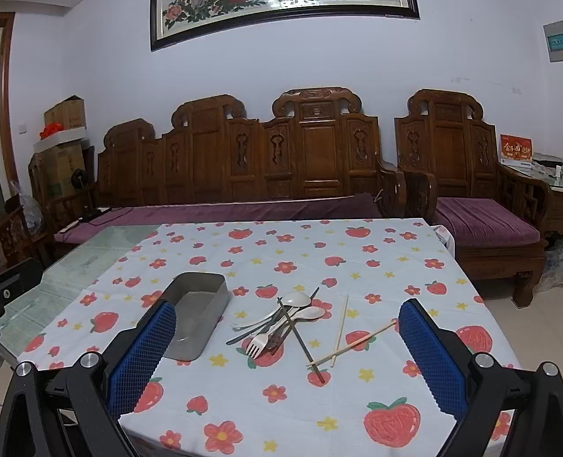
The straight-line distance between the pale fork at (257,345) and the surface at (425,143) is 148.0 cm.
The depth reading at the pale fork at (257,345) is 42.9 cm.
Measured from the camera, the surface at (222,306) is 53.7 cm away.
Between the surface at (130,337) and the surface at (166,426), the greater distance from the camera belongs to the surface at (166,426).
